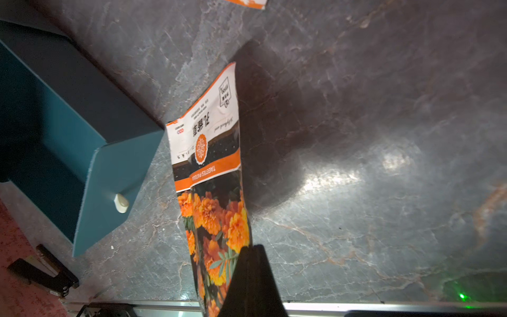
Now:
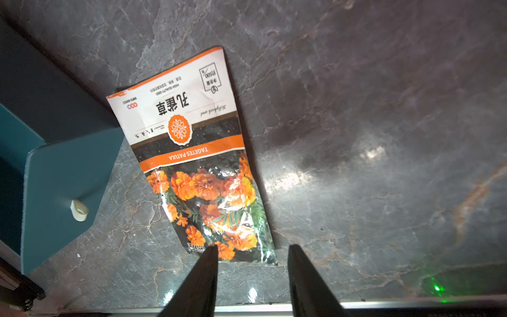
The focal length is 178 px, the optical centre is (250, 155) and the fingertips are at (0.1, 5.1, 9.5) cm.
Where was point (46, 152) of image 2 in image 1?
[107, 151]
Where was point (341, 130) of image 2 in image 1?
[358, 134]
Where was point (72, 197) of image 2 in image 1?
[116, 191]
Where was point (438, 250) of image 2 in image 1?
[459, 252]
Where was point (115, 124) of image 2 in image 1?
[154, 129]
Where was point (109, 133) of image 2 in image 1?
[150, 136]
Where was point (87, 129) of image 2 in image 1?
[135, 132]
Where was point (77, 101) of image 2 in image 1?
[126, 109]
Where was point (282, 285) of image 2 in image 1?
[301, 284]
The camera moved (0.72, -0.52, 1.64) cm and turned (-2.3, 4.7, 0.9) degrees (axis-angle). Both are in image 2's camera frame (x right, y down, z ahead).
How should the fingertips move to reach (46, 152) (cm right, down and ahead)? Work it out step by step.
Same point in image 1: (107, 151)
Lens distortion: small
With the camera's turn undone = (107, 151) rotated by (2.3, -4.7, -0.9) degrees = (81, 146)
Shift in x = 81 − 46 = 35 px
Pixels from centre = 81 − 250 = -169 px
Depth = (focal length × move right − pixels from centre × move ahead) ÷ shift = (178 × 0.72 − (-169) × 1.64) ÷ 35 = (128.16 − (-277.16)) ÷ 35 = 405.32 ÷ 35 = 11.6 cm
Right of the camera = (x − centre x) × depth ÷ focal length = (46 − 250) × 11.6 ÷ 178 = -13.3 cm
Down from the camera = (y − centre y) × depth ÷ focal length = (152 − 155) × 11.6 ÷ 178 = -0.2 cm
Offset = (right, down, depth) − fingertips = (-13.3, -0.2, 11.6) − (0.1, 5.1, 9.5) = (-13.4, -5.3, 2.1) cm
Between the fingers? no
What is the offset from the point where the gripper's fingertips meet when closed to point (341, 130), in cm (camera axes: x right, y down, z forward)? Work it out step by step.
Same point in image 1: (358, 134)
Lens distortion: small
With the camera's turn undone = (358, 134) rotated by (2.3, -4.7, -0.9) degrees = (339, 126)
Shift in y = 126 − 130 = -4 px, too small to triangulate
Depth ≈ 12.1 cm
Right of the camera = (x − centre x) × depth ÷ focal length = (341 − 250) × 12.1 ÷ 178 = 6.2 cm
Down from the camera = (y − centre y) × depth ÷ focal length = (130 − 155) × 12.1 ÷ 178 = -1.7 cm
Offset = (right, down, depth) − fingertips = (6.2, -1.7, 12.1) − (0.1, 5.1, 9.5) = (6.1, -6.8, 2.6) cm
Between the fingers? no
